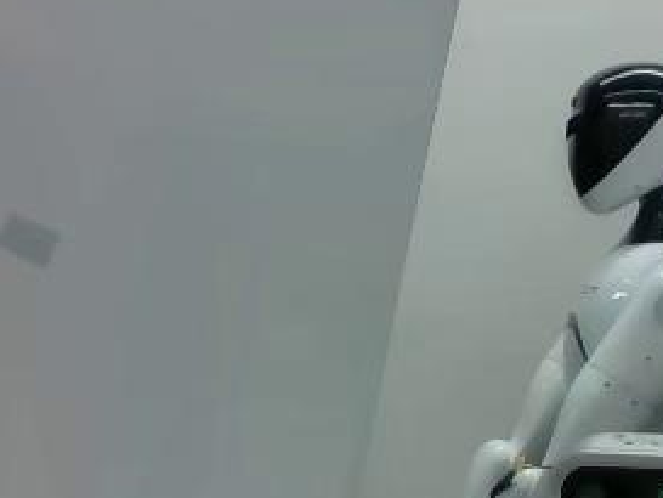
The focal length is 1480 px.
* **more remote of pixel (579, 414) and pixel (445, 411):** Pixel (445, 411).
* **pixel (115, 244) distance from viewpoint:** 2.6 ft.
* **viewer distance to pixel (637, 173):** 6.7 ft.
* **camera depth of pixel (312, 455):** 2.6 ft.
* **pixel (501, 57) depth value:** 8.5 ft.
* **depth at pixel (489, 270):** 8.2 ft.
* **Euclidean distance pixel (579, 414) to pixel (445, 411):** 2.0 ft.
